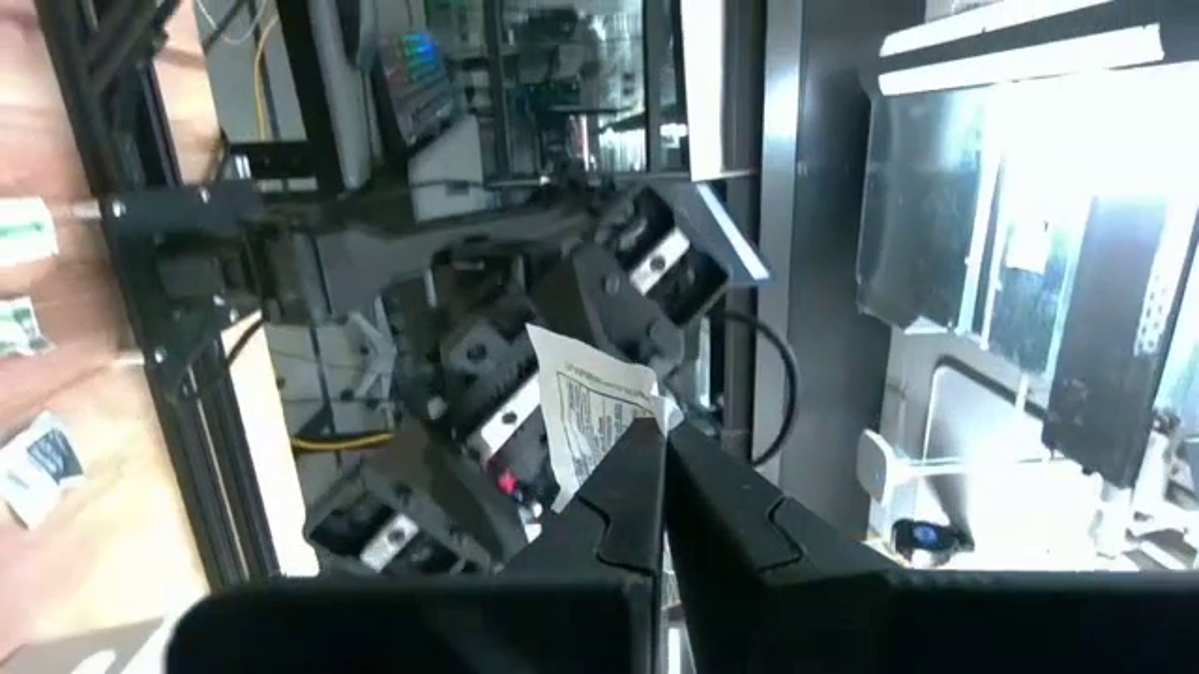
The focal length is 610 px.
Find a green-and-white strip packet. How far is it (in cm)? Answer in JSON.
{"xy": [27, 218], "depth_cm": 36.0}
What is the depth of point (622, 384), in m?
0.11
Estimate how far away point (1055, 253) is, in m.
2.03
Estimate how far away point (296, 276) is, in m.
0.43
